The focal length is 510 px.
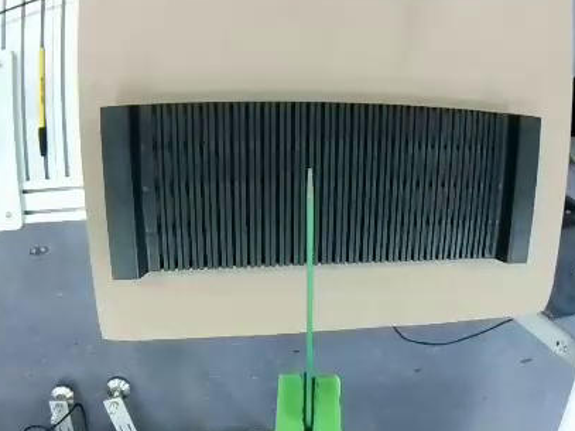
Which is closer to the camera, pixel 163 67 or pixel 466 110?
pixel 163 67

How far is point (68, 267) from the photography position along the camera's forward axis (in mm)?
1450

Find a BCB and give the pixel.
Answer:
[310, 270]

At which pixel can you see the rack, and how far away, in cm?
[202, 185], 52.6 cm

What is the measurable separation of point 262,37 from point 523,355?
1.69 metres

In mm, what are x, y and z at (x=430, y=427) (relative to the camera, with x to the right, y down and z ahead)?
(544, 798, 1744)

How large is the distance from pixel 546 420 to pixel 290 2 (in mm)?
2046

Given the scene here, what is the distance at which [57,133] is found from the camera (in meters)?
0.63

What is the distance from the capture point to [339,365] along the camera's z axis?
5.354 ft

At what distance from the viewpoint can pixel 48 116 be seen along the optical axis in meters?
0.62

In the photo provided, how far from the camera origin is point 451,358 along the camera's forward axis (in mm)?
1683

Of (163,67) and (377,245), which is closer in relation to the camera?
(163,67)

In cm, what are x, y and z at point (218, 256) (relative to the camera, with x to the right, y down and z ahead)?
(-7.5, 4.4, 54.2)

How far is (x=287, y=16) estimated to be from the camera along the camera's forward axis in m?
0.52

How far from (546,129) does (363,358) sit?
120.8cm

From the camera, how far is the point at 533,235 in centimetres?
61.7

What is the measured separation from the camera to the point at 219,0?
50.4 cm

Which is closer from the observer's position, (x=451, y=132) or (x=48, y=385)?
(x=451, y=132)

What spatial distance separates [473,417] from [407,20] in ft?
5.56
